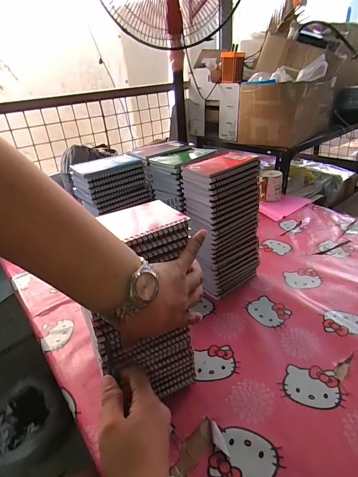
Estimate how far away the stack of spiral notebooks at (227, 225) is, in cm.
63.2
